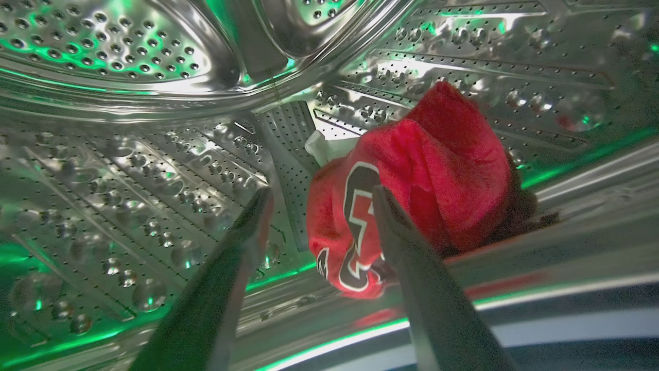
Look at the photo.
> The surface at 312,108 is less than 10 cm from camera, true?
No
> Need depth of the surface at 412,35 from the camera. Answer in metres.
0.284 m
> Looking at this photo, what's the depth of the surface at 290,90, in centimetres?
33.5 cm
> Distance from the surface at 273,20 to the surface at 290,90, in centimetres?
8.2 cm
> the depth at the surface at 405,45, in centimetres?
29.1 cm
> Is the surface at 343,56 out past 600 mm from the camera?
No
